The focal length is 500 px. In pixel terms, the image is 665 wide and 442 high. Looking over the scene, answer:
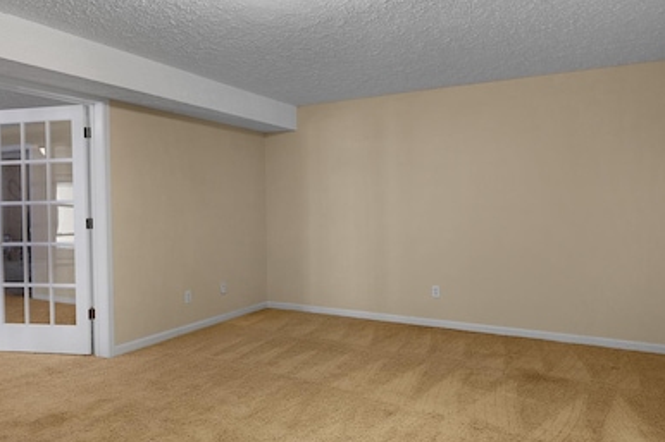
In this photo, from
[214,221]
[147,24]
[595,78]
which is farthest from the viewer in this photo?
[214,221]

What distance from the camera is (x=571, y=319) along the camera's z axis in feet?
15.3

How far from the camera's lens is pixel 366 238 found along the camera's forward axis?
5.53 metres

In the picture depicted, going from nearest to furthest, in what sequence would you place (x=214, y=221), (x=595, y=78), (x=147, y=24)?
(x=147, y=24)
(x=595, y=78)
(x=214, y=221)

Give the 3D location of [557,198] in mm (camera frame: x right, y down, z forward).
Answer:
(2009, -206, 4679)

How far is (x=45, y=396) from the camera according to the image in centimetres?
324

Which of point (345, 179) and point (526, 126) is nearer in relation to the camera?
point (526, 126)

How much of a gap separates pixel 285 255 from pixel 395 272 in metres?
1.39

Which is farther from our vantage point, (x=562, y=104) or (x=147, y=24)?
(x=562, y=104)

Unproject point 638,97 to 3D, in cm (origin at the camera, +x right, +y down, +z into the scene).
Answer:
(252, -103, 434)

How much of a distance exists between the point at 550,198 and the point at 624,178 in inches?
23.2

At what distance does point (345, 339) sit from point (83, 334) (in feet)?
7.55

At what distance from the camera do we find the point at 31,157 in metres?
4.19

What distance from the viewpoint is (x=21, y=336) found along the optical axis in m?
4.21

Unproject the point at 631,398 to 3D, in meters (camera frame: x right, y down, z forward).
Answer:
(1.90, 1.13, 3.38)

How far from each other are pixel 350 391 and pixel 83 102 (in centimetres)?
311

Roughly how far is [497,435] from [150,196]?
3.39 metres

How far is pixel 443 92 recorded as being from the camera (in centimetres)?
508

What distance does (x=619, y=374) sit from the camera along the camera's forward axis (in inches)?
151

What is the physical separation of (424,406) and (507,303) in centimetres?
204

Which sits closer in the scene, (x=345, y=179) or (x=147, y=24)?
(x=147, y=24)

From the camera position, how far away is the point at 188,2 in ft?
9.00

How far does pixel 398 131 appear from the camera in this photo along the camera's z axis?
5.30m
